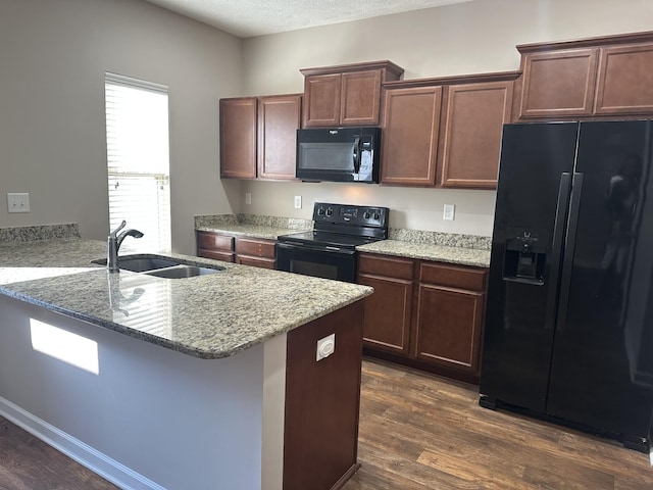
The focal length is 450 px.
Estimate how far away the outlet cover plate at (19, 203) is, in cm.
285.3
